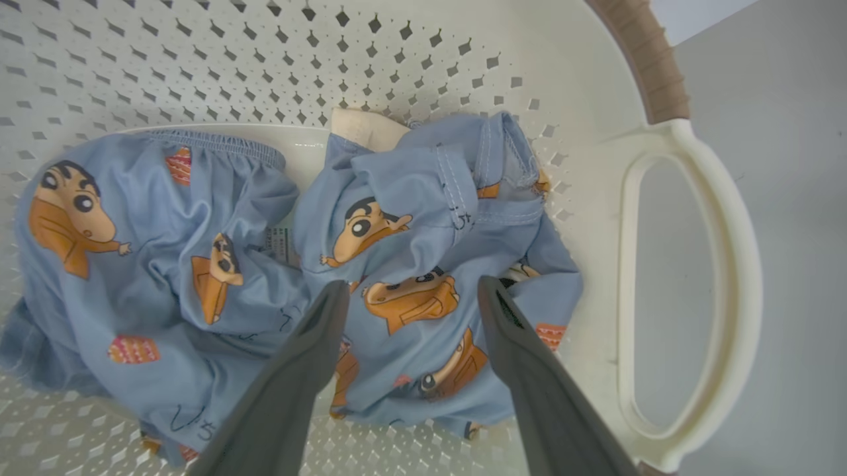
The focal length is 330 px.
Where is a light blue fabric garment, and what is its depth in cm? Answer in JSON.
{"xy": [160, 308], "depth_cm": 13.8}
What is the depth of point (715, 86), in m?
0.278
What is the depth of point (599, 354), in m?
0.125
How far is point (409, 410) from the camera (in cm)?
15.5
